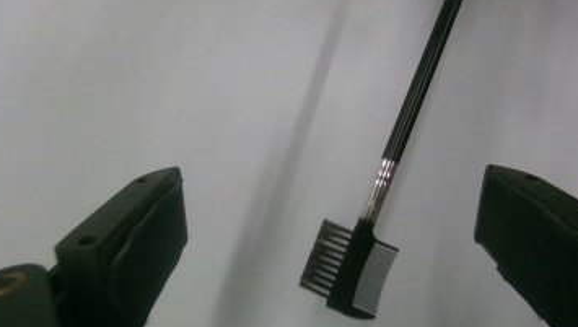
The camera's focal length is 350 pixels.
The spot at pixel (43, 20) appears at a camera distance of 18.1 cm.
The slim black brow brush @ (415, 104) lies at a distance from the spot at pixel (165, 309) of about 15.0 cm.
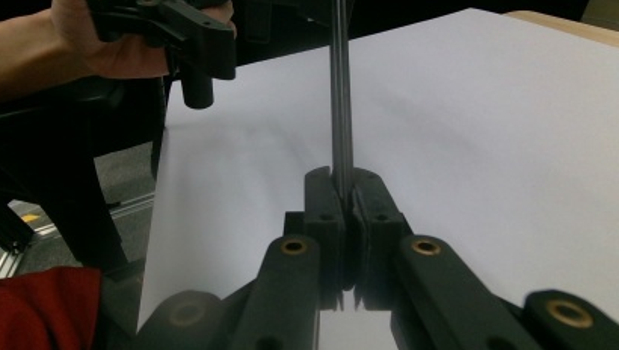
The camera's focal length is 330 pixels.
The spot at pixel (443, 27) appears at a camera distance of 48.5 cm.
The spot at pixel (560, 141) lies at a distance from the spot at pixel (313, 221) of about 26.8 cm.
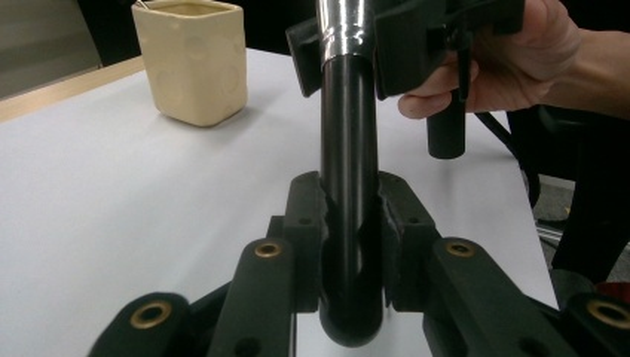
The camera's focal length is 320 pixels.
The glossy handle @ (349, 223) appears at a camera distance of 8.2 cm.
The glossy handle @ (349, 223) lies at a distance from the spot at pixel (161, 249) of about 17.2 cm.
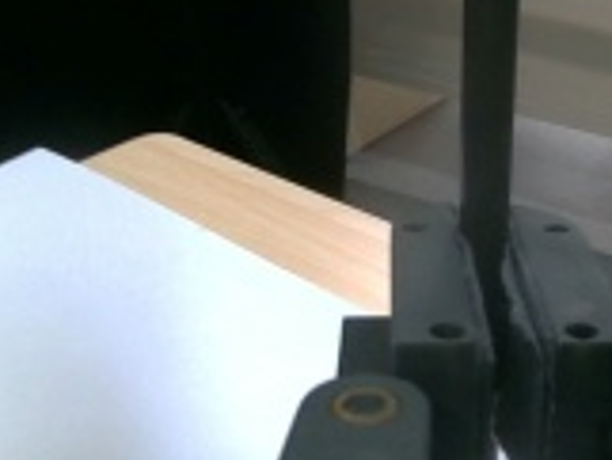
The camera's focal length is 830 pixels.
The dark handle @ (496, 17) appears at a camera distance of 8.9 cm.
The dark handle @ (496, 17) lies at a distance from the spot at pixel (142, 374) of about 35.3 cm.
